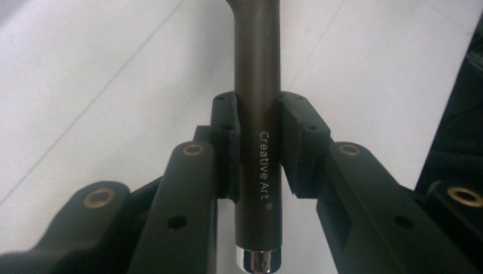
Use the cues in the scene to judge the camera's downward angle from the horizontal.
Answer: 74 degrees
